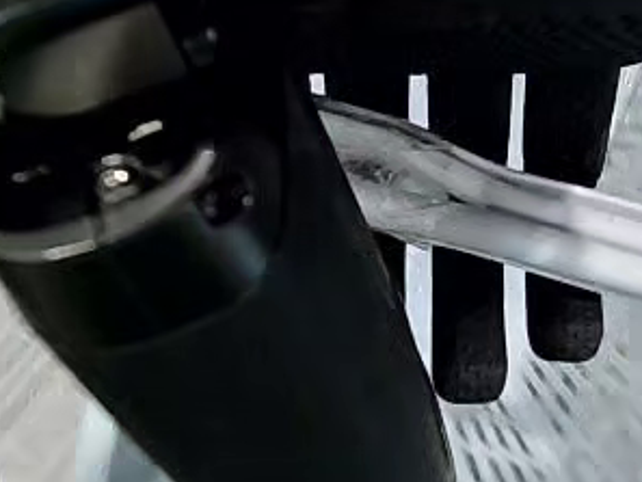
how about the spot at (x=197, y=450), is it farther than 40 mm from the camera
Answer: Yes
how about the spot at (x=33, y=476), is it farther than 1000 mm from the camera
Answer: No
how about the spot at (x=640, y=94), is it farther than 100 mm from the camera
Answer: Yes
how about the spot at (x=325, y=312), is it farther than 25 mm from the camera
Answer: Yes
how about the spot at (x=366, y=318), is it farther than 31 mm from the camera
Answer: Yes
